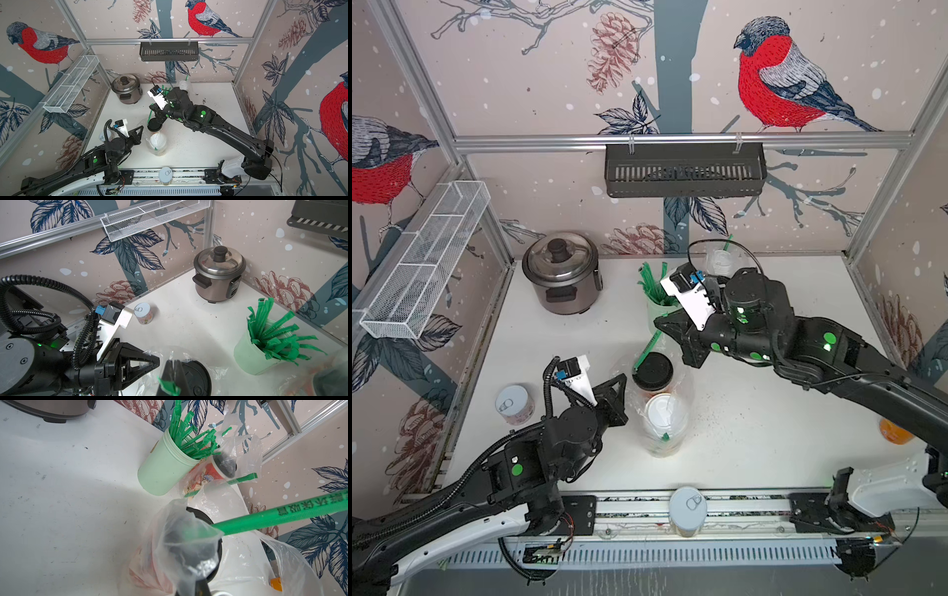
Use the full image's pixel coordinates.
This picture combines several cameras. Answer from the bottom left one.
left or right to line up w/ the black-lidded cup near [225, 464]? Right.
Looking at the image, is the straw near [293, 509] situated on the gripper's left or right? Right.
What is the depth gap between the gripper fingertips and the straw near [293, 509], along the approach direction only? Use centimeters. 1.6 cm.
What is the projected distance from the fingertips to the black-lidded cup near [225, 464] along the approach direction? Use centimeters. 29.3 cm.
